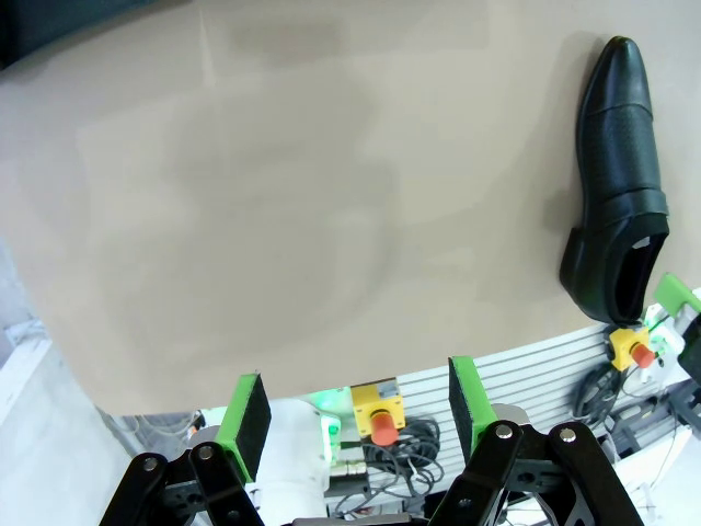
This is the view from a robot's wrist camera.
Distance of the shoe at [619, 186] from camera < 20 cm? no
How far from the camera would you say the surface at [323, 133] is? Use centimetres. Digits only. 30.0
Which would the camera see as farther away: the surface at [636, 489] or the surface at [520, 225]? surface at [636, 489]
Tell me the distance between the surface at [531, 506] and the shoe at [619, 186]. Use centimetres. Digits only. 74.9
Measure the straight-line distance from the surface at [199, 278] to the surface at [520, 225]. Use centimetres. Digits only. 30.6
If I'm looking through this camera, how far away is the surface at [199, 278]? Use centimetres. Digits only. 34.1
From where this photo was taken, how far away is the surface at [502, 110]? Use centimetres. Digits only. 30.7
